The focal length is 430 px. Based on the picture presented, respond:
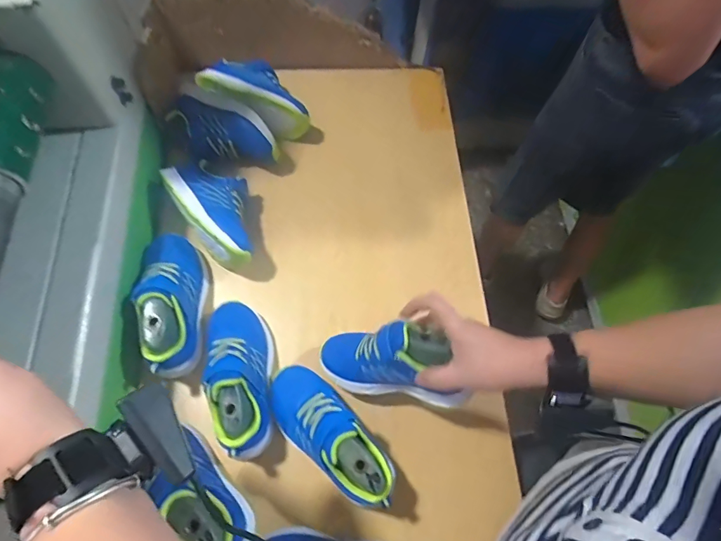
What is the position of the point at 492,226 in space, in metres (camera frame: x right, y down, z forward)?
(0.441, -0.147, 1.436)

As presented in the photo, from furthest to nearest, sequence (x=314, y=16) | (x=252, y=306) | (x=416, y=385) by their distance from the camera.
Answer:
(x=314, y=16) → (x=252, y=306) → (x=416, y=385)

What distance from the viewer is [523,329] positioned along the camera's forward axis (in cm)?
133.2

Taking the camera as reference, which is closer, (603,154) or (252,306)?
(252,306)

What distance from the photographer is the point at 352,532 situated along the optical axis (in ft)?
1.65

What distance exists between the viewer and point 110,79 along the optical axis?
0.53m

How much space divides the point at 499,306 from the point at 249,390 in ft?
3.27

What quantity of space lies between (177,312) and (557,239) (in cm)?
139.7

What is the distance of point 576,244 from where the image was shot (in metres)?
1.16

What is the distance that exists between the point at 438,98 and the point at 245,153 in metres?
0.34

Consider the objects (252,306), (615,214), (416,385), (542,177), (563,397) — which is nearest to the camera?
(563,397)

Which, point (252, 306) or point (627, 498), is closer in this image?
point (627, 498)

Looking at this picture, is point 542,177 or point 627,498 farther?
point 542,177

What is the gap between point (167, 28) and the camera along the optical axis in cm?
69.4

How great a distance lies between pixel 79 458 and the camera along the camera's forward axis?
249 mm

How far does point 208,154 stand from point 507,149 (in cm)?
109.5

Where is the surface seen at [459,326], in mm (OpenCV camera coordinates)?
(106, 60, 464)

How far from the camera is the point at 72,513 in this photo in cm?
23.3

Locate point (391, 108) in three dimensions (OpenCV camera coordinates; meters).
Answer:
(0.053, -0.270, 0.721)

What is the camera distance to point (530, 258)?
1487 millimetres

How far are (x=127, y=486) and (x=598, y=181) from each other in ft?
2.90

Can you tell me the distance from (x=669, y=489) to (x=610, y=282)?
109.1 cm

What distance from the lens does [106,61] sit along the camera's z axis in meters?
0.52
